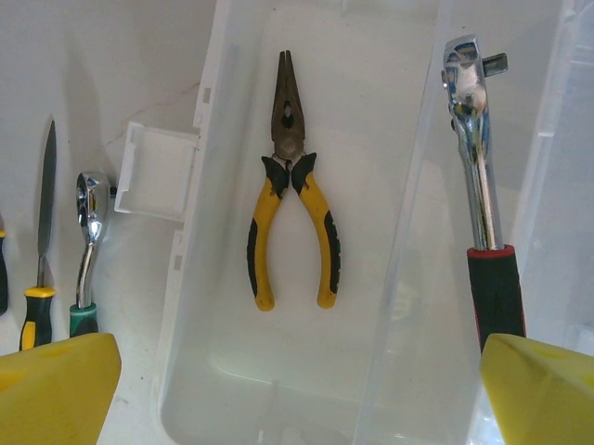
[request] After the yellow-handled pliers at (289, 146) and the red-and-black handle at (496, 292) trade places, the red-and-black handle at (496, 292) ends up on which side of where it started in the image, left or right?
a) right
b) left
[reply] b)
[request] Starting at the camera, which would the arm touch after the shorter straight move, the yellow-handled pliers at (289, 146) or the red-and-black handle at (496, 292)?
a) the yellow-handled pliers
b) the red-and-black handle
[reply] b)
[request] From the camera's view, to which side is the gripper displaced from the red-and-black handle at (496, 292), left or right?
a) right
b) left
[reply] b)
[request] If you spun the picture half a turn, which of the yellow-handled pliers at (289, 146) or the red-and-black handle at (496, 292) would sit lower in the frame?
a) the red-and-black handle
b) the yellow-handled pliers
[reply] b)
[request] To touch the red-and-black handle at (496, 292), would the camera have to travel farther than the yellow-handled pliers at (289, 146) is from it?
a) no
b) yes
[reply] a)
